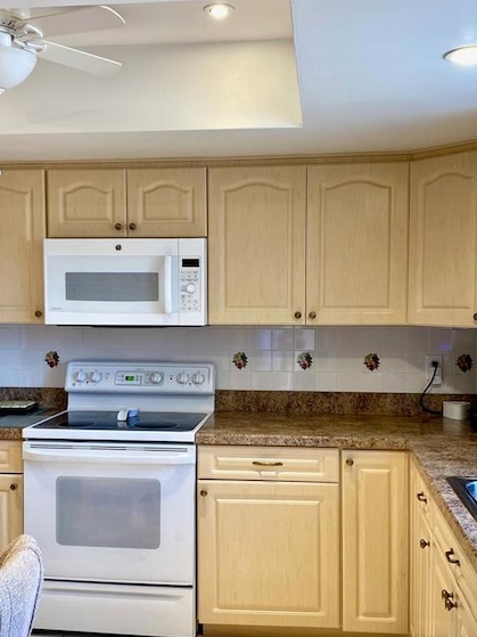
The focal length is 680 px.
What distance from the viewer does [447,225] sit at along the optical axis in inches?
111

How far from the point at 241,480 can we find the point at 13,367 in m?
1.41

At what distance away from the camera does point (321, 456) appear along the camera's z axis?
2766mm

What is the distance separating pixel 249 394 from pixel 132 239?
0.94 metres

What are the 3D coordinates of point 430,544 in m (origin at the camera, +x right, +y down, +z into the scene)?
(0.62, 0.73, 2.19)

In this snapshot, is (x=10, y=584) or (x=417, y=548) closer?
(x=10, y=584)

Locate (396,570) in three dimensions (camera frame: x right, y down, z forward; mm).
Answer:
(643, 1023, 2739)

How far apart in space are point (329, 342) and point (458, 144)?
42.2 inches

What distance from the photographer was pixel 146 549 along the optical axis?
9.27 feet

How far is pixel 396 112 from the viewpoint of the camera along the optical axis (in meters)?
2.32

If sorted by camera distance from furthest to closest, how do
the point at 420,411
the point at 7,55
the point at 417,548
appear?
the point at 420,411
the point at 417,548
the point at 7,55

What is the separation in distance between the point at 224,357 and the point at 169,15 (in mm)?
1623

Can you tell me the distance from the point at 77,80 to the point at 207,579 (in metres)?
2.07

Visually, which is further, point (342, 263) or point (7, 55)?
point (342, 263)

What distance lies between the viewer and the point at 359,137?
8.79 ft

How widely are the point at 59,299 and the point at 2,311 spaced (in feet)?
1.11

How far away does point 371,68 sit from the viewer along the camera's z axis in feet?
6.14

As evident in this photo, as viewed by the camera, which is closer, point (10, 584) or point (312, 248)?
point (10, 584)

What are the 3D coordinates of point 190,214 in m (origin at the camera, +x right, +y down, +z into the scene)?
(-0.21, -0.46, 3.05)

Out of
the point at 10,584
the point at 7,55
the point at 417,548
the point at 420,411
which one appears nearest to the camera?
the point at 10,584

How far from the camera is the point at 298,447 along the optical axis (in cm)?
277

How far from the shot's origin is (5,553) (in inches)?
71.0

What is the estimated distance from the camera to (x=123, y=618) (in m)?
2.83
